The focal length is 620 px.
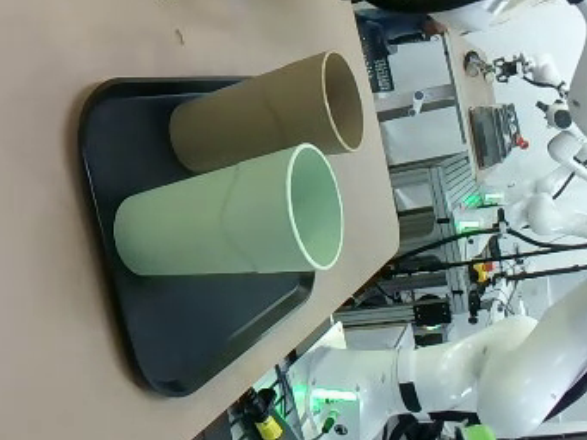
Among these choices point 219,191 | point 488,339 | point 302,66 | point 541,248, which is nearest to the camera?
point 219,191

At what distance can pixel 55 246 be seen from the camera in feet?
1.34

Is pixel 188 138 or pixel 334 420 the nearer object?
pixel 188 138

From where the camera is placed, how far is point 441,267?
214.8 cm

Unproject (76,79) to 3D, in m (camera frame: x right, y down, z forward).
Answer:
(-0.162, -0.105, 0.442)

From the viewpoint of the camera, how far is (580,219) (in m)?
2.04

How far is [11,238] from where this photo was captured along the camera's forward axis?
1.225 feet

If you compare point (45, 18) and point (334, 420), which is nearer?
point (45, 18)

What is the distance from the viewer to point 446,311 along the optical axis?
7.075ft

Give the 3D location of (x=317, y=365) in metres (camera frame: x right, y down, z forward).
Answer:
(0.039, 0.240, 1.016)

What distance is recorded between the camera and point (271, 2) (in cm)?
75.9

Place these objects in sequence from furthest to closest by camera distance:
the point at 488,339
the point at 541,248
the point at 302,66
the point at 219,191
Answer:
the point at 541,248 > the point at 488,339 > the point at 302,66 > the point at 219,191

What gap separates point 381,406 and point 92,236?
649 millimetres

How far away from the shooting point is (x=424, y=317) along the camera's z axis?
2.17 metres

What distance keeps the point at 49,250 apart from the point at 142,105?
163 mm

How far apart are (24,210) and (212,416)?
25.9 cm

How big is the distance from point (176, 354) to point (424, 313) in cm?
176.2

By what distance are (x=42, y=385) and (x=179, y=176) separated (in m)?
0.23

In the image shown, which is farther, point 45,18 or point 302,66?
point 302,66

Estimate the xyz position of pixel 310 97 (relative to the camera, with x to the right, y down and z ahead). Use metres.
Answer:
(0.013, -0.093, 0.467)

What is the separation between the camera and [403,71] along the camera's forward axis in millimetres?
2383

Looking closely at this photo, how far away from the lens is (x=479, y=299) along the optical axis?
2276 millimetres

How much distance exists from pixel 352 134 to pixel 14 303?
0.30 meters
